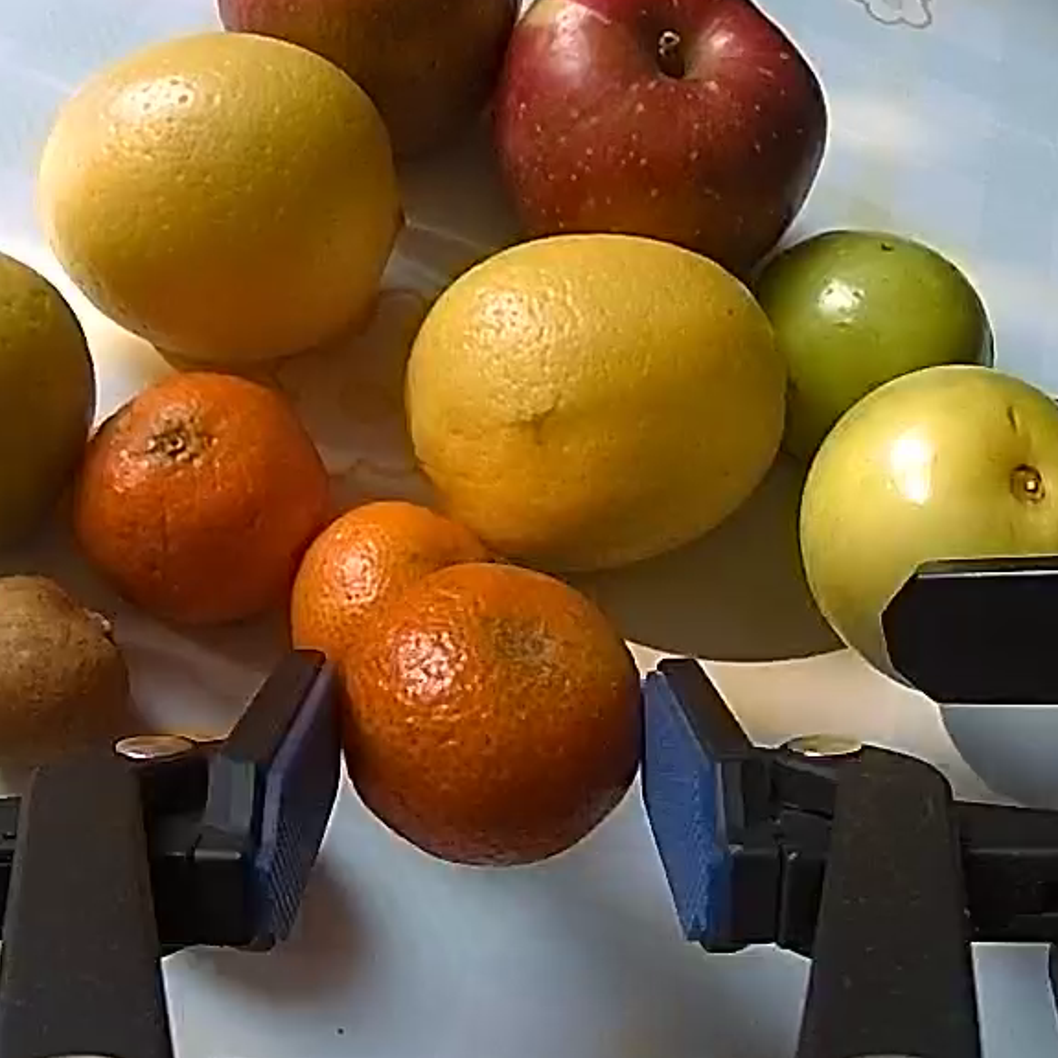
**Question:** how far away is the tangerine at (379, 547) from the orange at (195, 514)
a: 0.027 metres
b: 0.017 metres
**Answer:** a: 0.027 metres

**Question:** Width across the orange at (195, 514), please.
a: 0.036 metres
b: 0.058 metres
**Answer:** a: 0.036 metres

